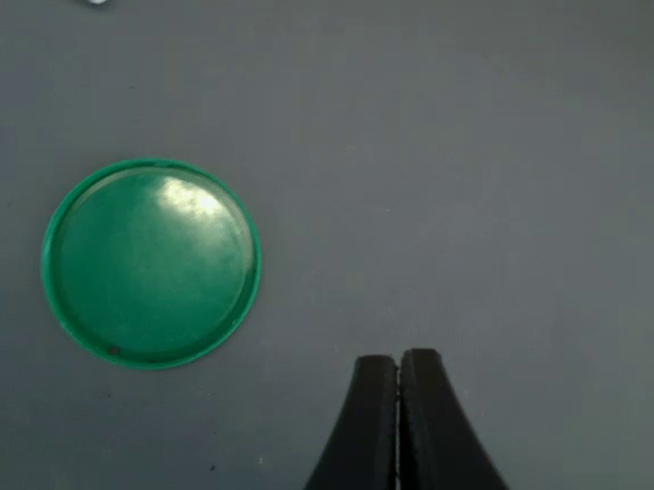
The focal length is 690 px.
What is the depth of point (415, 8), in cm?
30.5
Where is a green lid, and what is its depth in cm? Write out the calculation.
Location: (150, 259)
Endpoints: (74, 338), (225, 187)
Size in pixels = √((225 − 74)² + (338 − 187)²) = 214 px
True size ≈ 8.4 cm
Distance from the camera = focal length × true size ÷ size in pixels = 690 × 8.4 ÷ 214 = 27.1 cm
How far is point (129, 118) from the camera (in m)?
0.292
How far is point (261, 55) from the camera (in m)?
0.298
